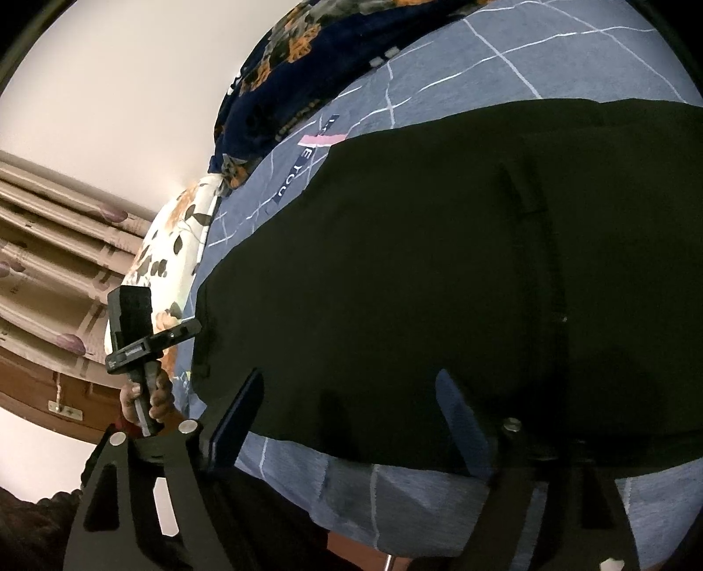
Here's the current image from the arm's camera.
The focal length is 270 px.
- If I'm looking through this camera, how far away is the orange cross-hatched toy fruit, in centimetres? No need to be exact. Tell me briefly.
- I can't answer that: there isn't an orange cross-hatched toy fruit in the photo.
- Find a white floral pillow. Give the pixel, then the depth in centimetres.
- (176,246), 59 centimeters
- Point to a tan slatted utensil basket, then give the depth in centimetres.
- The camera can't see the tan slatted utensil basket from here.
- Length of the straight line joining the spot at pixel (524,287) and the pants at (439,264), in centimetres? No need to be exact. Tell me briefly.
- Straight line: 5 centimeters.
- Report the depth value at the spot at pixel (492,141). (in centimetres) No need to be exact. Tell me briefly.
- I'd say 12 centimeters.
